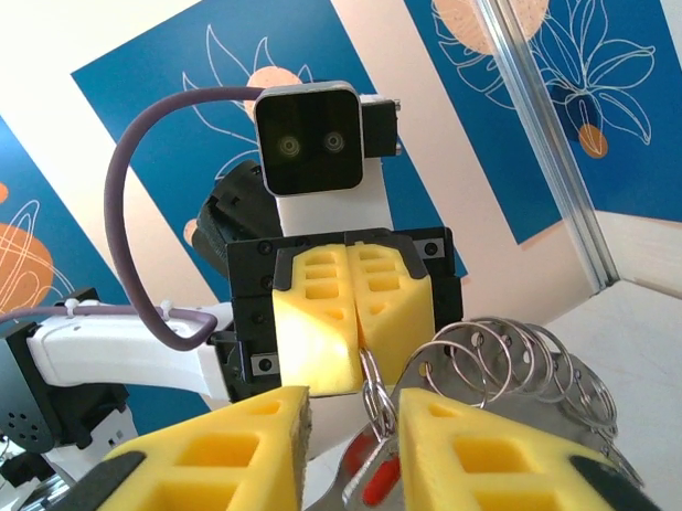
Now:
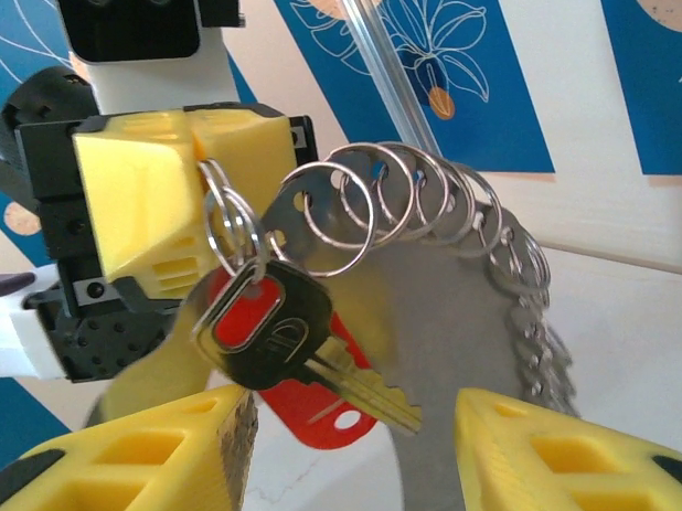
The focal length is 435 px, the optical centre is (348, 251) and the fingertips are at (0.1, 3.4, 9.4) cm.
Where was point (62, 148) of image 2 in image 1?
[254, 263]
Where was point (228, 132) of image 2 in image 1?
[383, 314]
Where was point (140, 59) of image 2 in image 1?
[315, 191]
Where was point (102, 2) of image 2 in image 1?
[292, 153]
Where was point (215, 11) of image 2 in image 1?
[377, 147]
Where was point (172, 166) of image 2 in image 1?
[344, 354]
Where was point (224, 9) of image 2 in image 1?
[384, 144]
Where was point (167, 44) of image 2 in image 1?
[337, 180]
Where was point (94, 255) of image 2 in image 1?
[266, 343]
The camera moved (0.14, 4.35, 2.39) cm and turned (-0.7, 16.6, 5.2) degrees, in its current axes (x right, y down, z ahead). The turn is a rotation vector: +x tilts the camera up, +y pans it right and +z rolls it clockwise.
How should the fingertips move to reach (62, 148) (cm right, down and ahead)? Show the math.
Same point in image 1: (254, 263)
Lens distortion: small
Corrected for the turn = (254, 263) rotated by (0.7, -16.6, -5.2) degrees = (111, 274)
Shift in y = 274 - 148 = 126 px
Pixels from centre = 274 - 251 = 23 px
Depth = (focal length × move down - pixels from centre × move ahead) / shift = (435 × 4.35 - 23 × 2.39) / 126 = (1892.25 - 54.97) / 126 = 1837.28 / 126 = 14.6 cm
Right of the camera = (x - centre x) × depth / focal length = (62 - 348) × 14.6 / 435 = -9.6 cm
Down from the camera = (y - centre y) × depth / focal length = (148 - 251) × 14.6 / 435 = -3.5 cm
Offset = (right, down, depth) - fingertips = (-9.6, -3.5, 14.6) - (0.1, 3.4, 9.4) = (-9.7, -6.9, 5.2) cm
Would closing now pinch that exact spot? no
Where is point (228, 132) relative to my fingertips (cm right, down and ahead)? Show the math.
Same point in image 1: (383, 314)
Lens distortion: small
Corrected for the turn = (383, 314) rotated by (0.7, -16.6, -5.2) degrees = (261, 312)
Shift in y = 312 - 132 = 180 px
Pixels from centre = 312 - 251 = 61 px
Depth = (focal length × move down - pixels from centre × move ahead) / shift = (435 × 4.35 - 61 × 2.39) / 180 = (1892.25 - 145.79) / 180 = 1746.46 / 180 = 9.7 cm
Right of the camera = (x - centre x) × depth / focal length = (228 - 348) × 9.7 / 435 = -2.7 cm
Down from the camera = (y - centre y) × depth / focal length = (132 - 251) × 9.7 / 435 = -2.7 cm
Offset = (right, down, depth) - fingertips = (-2.7, -2.7, 9.7) - (0.1, 3.4, 9.4) = (-2.8, -6.1, 0.3) cm
Would closing now pinch that exact spot? no
